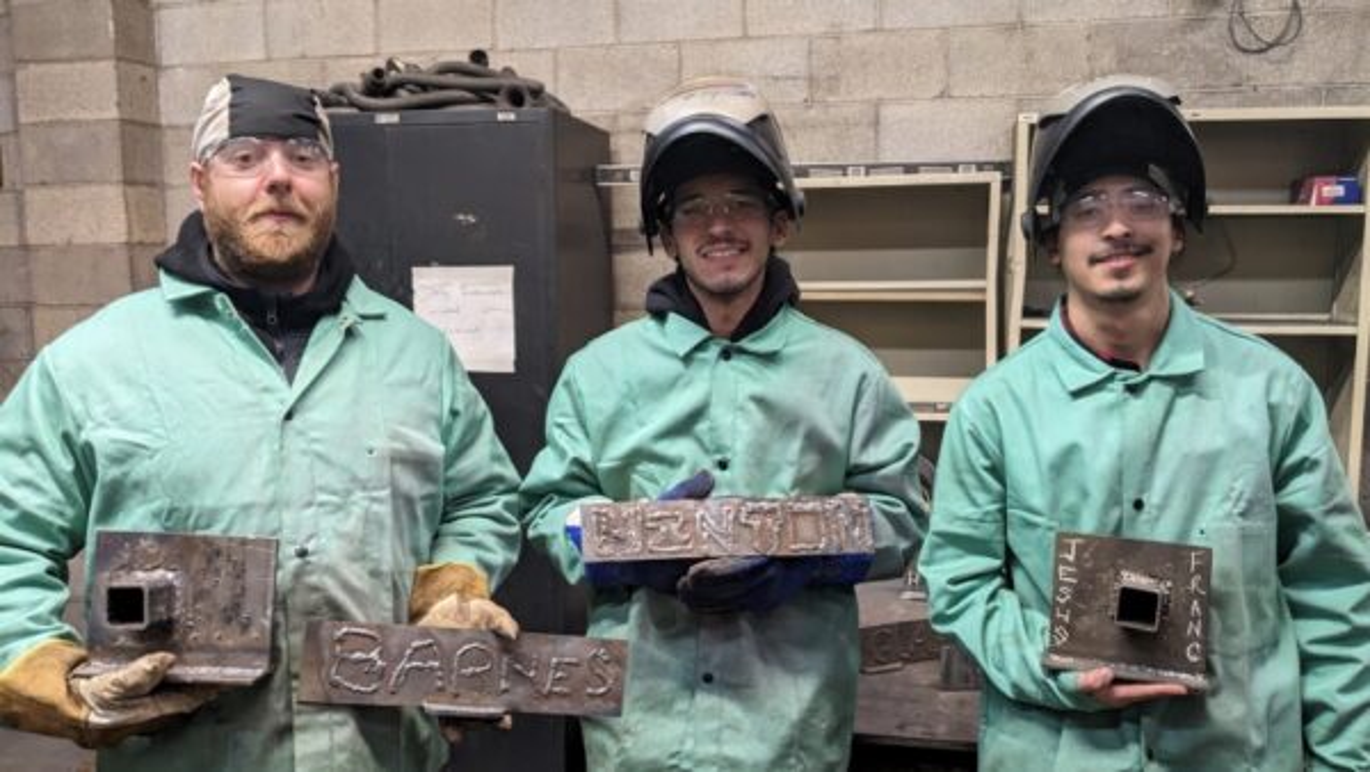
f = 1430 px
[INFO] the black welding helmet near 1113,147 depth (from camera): 1.61 meters.
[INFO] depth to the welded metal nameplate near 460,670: 1.58 meters.
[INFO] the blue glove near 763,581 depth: 1.64 meters.
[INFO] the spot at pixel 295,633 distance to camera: 1.61 meters.
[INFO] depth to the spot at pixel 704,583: 1.63 meters.
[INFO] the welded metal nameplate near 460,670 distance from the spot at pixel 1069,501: 0.70 meters.
